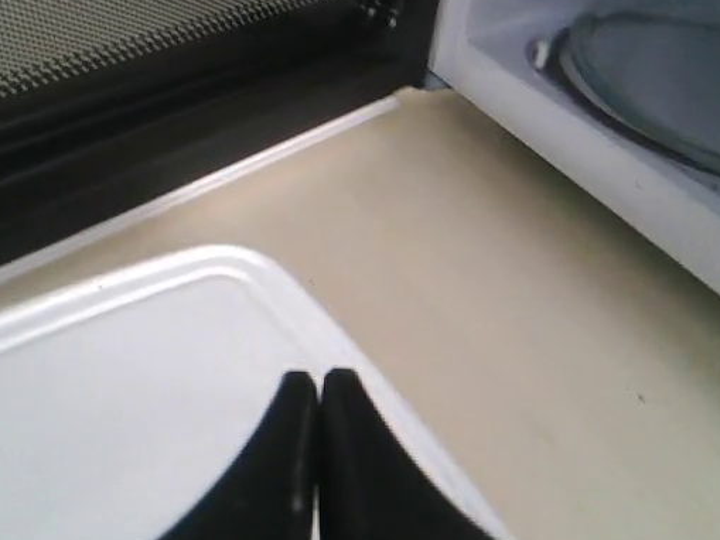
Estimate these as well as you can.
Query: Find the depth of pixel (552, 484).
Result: 26.3 centimeters.
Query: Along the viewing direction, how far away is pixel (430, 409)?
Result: 28.0 centimeters, roughly.
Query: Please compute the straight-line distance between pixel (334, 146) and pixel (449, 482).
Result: The distance is about 21.3 centimeters.
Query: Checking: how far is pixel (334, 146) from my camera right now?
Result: Roughly 40.4 centimeters.
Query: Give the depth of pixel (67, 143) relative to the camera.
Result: Roughly 28.7 centimeters from the viewpoint.
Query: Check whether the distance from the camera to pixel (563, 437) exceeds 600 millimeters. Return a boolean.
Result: False
